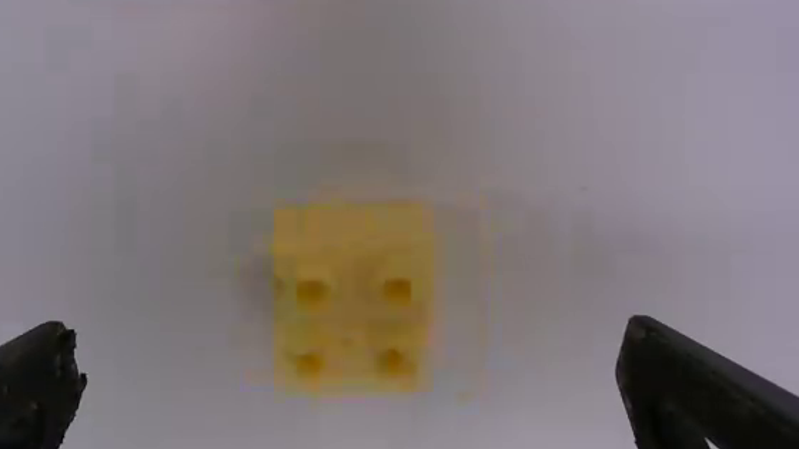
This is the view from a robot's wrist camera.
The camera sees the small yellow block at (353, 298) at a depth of 10cm.
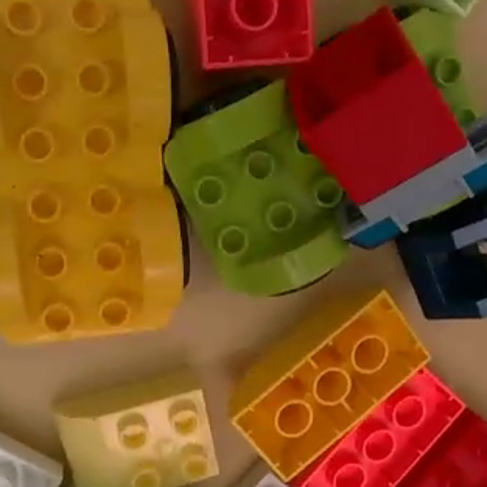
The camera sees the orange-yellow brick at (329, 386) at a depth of 20cm.
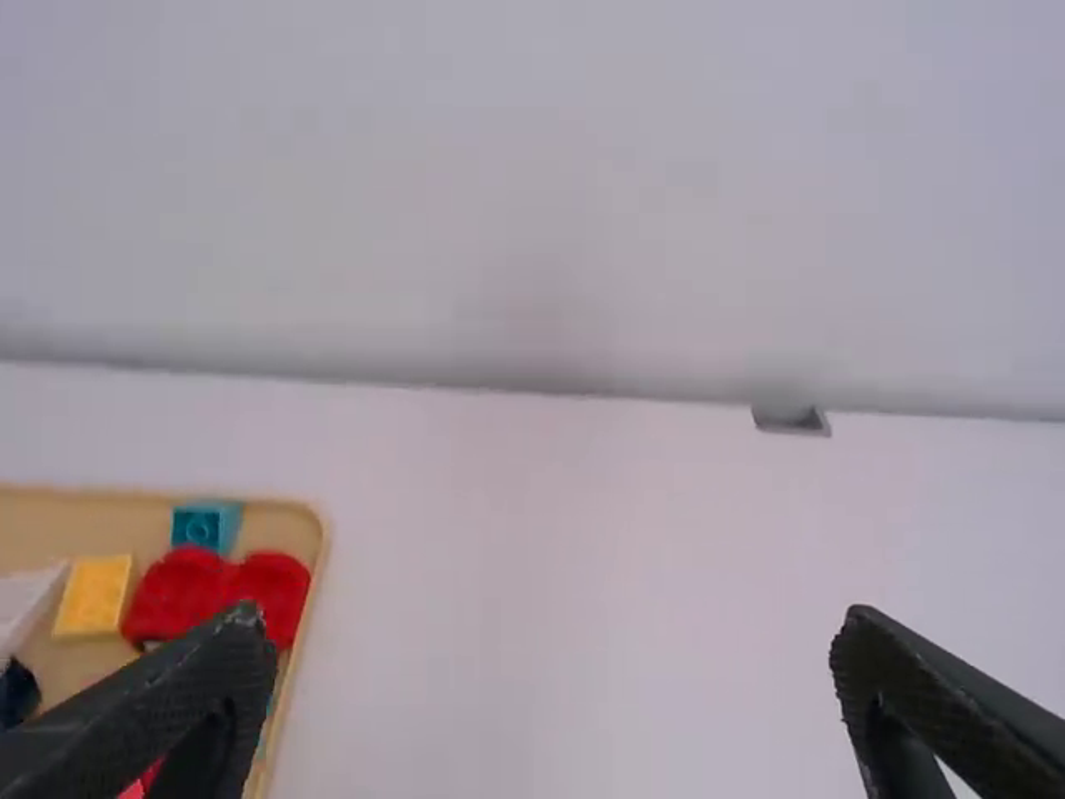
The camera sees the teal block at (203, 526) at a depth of 41cm.
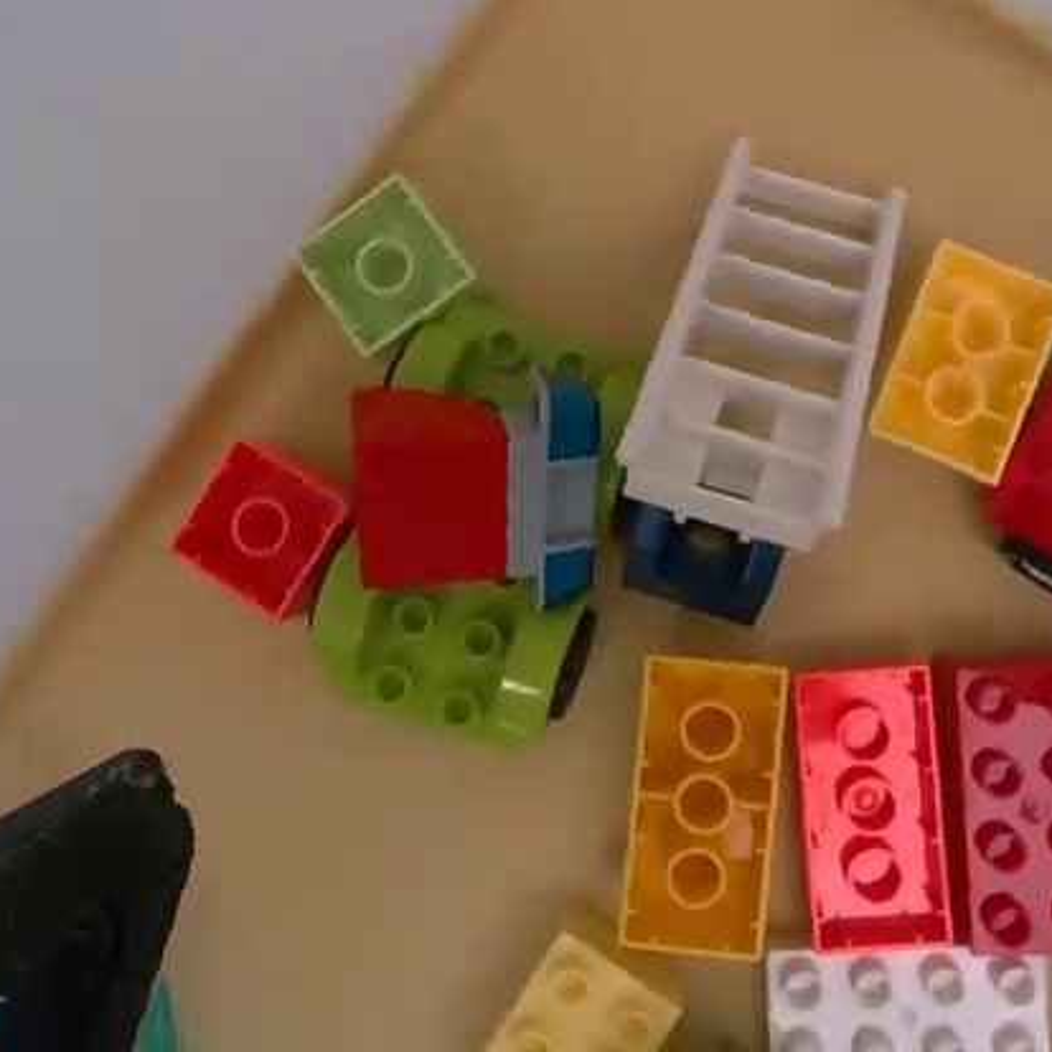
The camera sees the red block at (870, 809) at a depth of 23cm.
